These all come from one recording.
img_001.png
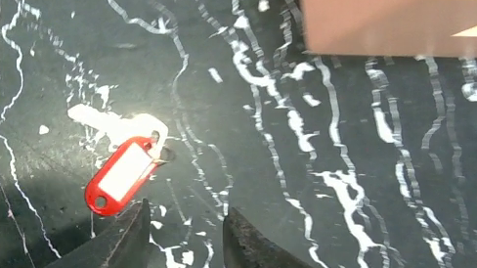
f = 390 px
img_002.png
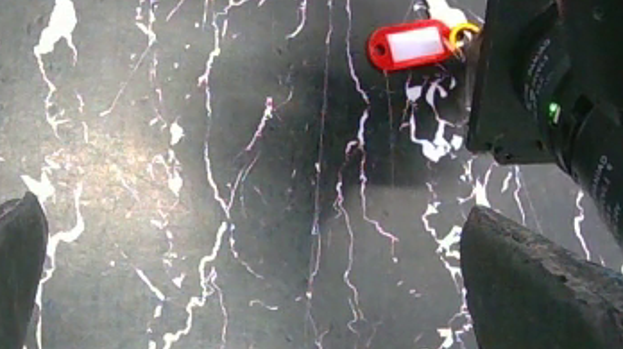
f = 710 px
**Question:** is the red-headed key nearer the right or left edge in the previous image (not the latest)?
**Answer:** Left.

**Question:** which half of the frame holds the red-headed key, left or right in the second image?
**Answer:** Right.

